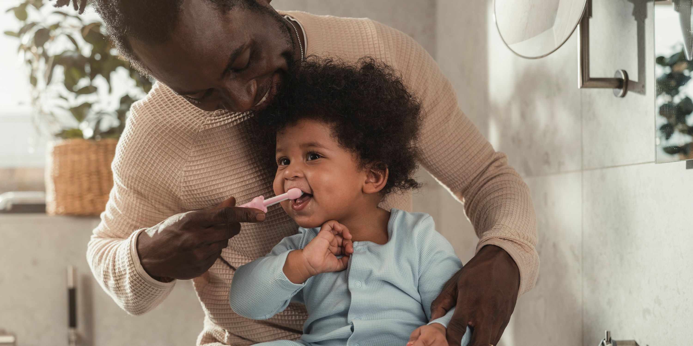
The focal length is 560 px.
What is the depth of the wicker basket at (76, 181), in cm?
196.7
